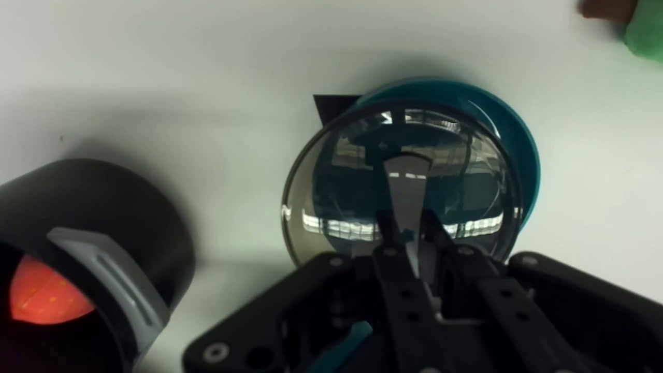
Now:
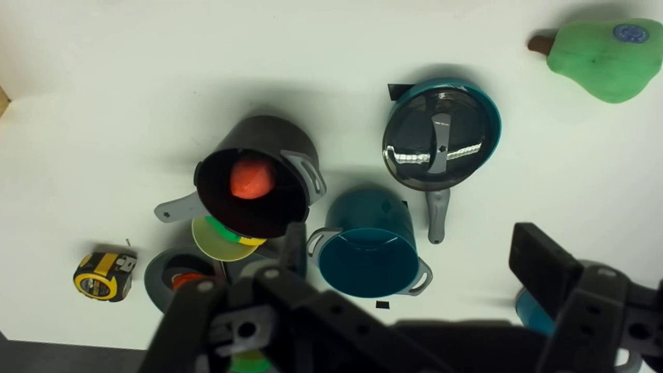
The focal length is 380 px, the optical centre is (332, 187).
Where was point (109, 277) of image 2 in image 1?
out of view
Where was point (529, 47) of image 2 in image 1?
[585, 13]
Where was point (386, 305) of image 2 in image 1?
out of view
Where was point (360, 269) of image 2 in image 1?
out of view
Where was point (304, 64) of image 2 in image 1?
[148, 58]
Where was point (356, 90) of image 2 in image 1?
[255, 110]
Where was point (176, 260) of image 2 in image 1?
out of view
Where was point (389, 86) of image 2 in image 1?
[317, 100]
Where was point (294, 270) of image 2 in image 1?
on the gripper
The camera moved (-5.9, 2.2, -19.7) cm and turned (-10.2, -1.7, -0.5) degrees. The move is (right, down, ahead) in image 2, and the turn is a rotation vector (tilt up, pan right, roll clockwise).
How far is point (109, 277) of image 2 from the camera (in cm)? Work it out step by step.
Match in image 1: out of view, so can't triangulate
Depth by eye: about 52.3 cm
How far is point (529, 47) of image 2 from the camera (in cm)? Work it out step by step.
Match in image 1: (585, 13)
Lens distortion: small
Without the rotation = (585, 13) rotated by (10.2, 1.7, 0.5) degrees = (632, -80)
Shift in y = -80 - 47 = -127 px
Pixels from centre = -80 - 187 = -267 px
Depth = (focal length * move down - pixels from centre * move ahead) / shift = (380 * 2.2 - (-267) * (-19.7)) / (-127) = (836 - 5259.9) / (-127) = -4423.9 / (-127) = 34.8 cm
